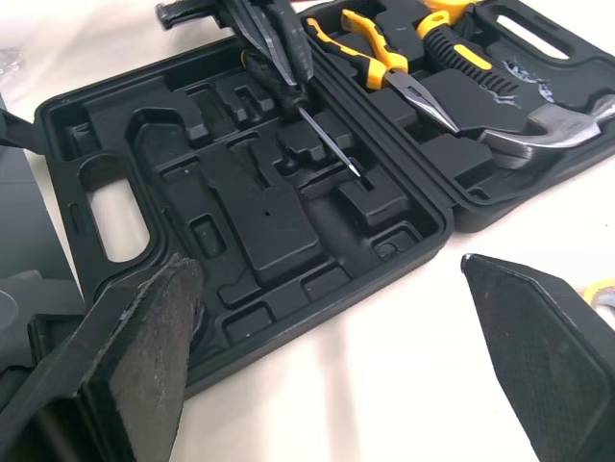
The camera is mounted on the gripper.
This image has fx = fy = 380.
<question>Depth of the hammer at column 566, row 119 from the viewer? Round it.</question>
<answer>Roughly 0.24 m.</answer>
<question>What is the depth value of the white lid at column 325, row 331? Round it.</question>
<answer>White lid not visible.</answer>
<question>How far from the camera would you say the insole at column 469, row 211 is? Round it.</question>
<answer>Not found.</answer>
